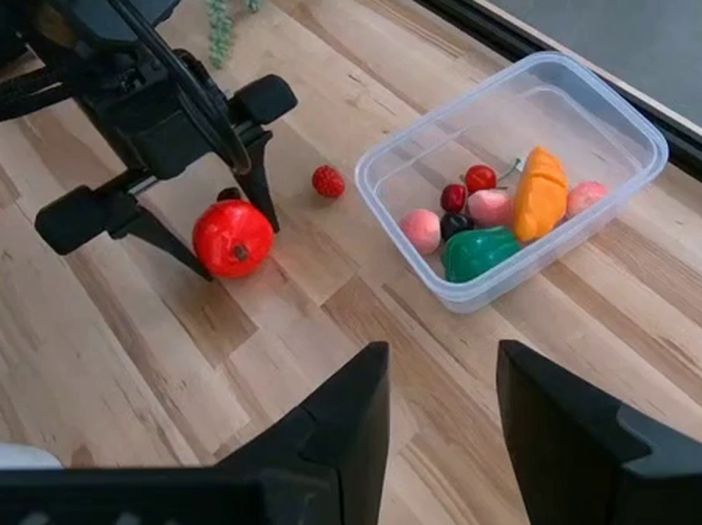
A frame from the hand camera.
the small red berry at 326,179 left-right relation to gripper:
Left
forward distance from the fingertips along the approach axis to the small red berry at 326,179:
31.5 centimetres
